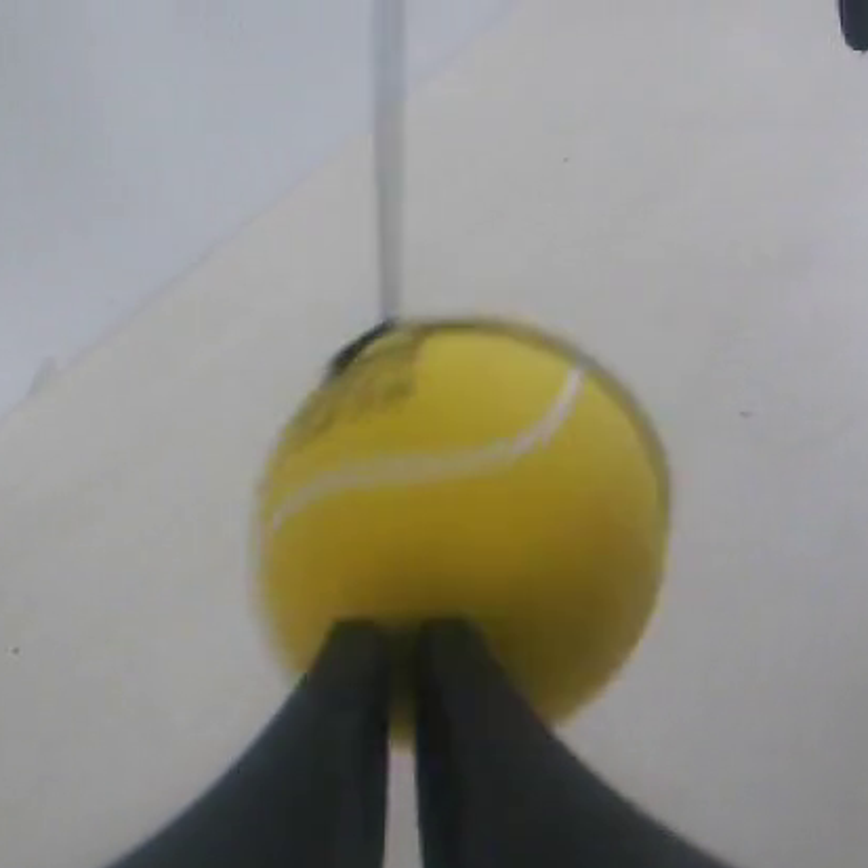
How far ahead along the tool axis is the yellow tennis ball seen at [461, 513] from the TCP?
2.5 centimeters
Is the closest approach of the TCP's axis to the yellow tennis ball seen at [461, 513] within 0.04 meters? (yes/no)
yes
